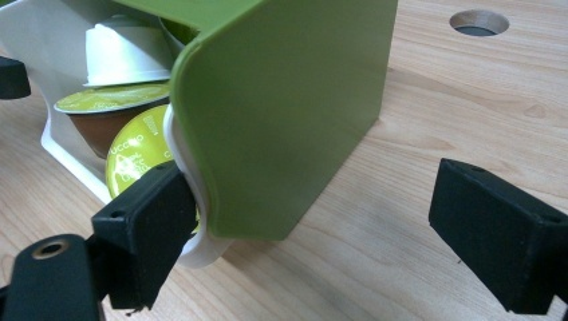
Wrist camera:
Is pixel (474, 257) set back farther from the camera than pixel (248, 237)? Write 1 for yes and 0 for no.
0
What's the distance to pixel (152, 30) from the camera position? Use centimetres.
about 16.5 centimetres
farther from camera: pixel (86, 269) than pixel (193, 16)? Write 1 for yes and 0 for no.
0
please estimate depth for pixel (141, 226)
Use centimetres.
about 6.5 centimetres
